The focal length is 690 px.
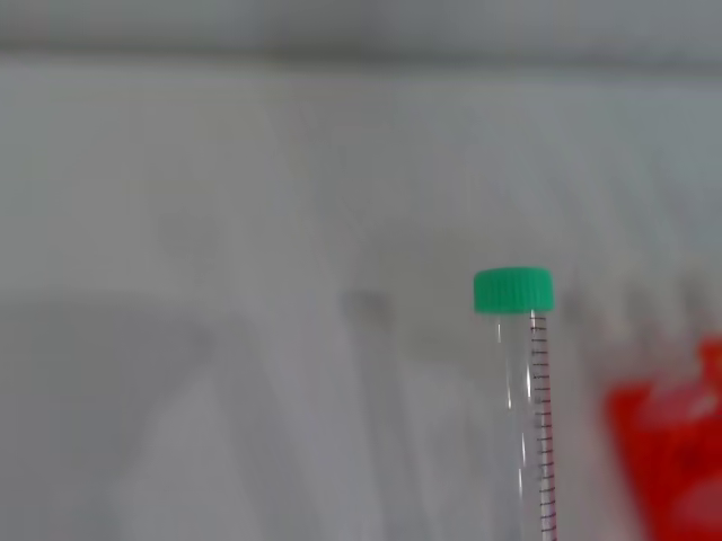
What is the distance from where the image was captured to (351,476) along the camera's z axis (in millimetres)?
224

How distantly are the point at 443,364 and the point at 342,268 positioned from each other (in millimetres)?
52

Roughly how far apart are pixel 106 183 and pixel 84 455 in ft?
0.299

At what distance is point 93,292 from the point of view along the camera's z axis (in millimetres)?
216

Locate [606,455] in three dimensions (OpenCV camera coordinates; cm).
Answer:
(9.9, 7.2, 27.2)

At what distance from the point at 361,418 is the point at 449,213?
101 millimetres

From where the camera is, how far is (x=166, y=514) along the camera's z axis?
197 millimetres

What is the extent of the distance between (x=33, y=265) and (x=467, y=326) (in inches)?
6.14

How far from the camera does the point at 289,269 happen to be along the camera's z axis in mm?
248

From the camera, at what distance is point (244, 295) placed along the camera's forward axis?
23.6 cm

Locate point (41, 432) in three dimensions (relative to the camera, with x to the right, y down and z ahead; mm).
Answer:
(-87, 44, 193)

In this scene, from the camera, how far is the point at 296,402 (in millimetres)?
227

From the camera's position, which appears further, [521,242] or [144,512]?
[521,242]

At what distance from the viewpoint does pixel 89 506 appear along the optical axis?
0.622 ft

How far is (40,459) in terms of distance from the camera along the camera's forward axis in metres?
0.190

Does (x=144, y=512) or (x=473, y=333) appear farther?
(x=473, y=333)

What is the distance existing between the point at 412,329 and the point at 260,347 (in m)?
0.061

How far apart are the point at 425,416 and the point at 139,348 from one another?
101 millimetres

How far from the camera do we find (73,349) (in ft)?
0.675

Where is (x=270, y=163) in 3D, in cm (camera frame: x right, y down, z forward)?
(-3.2, -4.2, 26.4)
